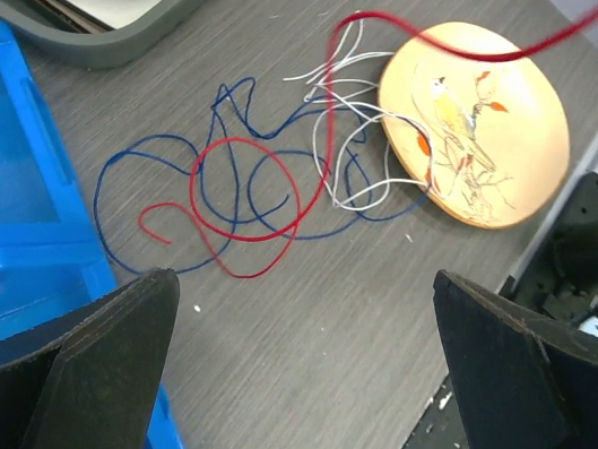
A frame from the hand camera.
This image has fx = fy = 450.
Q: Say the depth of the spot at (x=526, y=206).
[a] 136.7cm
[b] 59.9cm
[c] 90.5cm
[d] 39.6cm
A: d
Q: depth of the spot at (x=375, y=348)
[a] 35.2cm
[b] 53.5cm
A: a
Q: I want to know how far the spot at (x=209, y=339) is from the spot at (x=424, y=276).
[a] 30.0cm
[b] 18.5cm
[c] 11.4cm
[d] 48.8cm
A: b
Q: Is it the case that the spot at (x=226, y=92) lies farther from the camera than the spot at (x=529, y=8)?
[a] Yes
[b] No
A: b
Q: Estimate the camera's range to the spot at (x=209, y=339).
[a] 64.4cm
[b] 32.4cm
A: b
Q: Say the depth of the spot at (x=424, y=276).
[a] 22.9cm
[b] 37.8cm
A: b
